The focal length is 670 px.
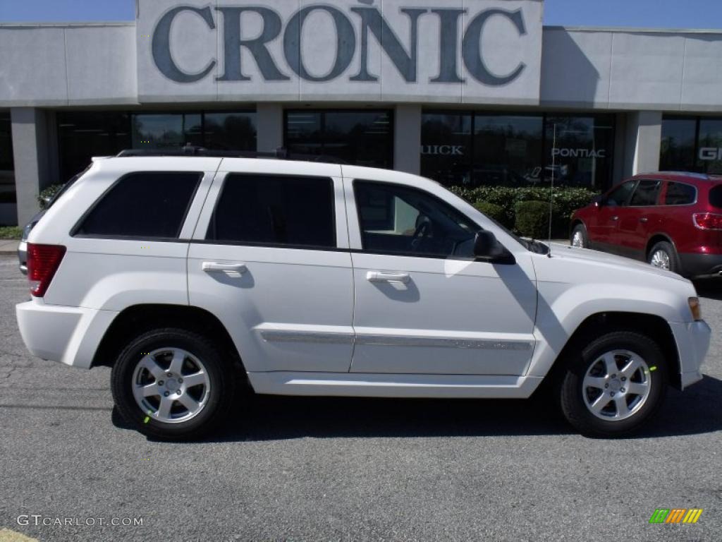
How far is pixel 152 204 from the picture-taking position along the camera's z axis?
4.42 meters

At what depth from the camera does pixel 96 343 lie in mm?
4289

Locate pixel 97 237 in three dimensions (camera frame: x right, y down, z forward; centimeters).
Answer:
(-170, -22, 432)

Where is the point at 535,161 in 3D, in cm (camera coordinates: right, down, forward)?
(453, -283, 1734)

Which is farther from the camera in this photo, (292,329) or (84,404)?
(84,404)

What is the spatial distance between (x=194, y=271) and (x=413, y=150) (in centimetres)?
1212

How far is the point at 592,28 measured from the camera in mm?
15602

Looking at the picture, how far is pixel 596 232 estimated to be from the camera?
11.8m

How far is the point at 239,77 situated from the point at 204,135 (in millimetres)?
2748

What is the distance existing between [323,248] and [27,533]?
2.26 m

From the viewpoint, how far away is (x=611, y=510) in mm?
3623

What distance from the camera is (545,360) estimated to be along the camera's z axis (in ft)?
14.5

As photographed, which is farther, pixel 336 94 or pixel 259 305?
pixel 336 94

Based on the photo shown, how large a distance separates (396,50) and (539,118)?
457 cm

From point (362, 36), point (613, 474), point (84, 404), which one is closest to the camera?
point (613, 474)

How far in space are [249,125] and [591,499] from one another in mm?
14740

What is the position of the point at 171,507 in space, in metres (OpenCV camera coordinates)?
(-1.02, 1.27, 3.60)

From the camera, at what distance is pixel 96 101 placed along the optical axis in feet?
52.4

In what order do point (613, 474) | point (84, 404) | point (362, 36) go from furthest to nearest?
point (362, 36) → point (84, 404) → point (613, 474)

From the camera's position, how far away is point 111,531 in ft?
11.0

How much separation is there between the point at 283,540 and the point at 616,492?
1.92 m

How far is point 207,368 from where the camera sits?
4.32m

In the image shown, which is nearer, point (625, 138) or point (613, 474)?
point (613, 474)
